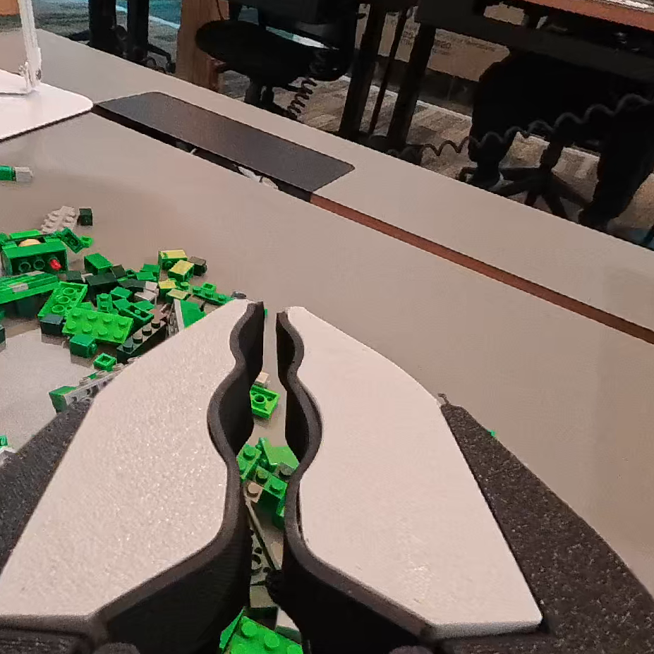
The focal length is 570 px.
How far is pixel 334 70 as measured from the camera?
2375 mm

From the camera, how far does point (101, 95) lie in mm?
584

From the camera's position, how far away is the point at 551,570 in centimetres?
7.1

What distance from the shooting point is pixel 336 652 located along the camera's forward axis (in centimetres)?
7.2

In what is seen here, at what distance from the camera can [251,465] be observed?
0.716 feet

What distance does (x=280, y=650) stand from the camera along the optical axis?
6.94 inches

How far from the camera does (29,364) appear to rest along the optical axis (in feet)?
0.842

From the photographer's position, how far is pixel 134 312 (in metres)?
0.293

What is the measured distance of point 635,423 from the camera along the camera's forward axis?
33.0 centimetres

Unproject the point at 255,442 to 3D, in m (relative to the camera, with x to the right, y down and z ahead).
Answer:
(-0.035, 0.053, 0.253)
